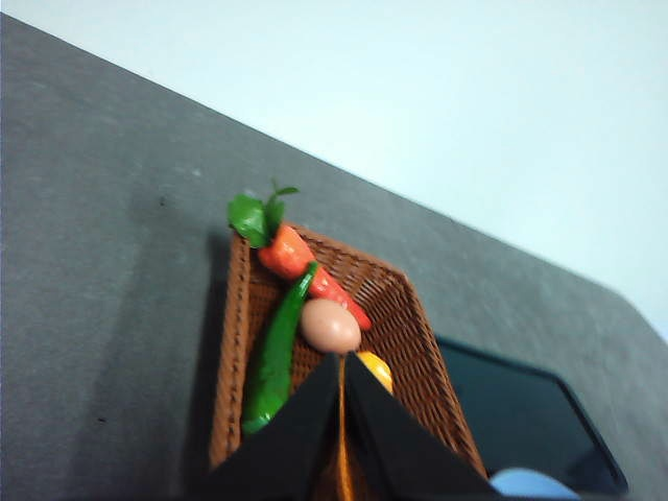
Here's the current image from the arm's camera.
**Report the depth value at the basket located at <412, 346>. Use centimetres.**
43.5 cm.

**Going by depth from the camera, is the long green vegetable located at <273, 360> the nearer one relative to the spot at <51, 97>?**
Yes.

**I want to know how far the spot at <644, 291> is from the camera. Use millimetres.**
1151 mm.

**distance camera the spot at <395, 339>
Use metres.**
0.454 m.

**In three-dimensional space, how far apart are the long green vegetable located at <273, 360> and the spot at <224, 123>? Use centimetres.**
46.0 cm.

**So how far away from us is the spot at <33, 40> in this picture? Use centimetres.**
59.2 cm.

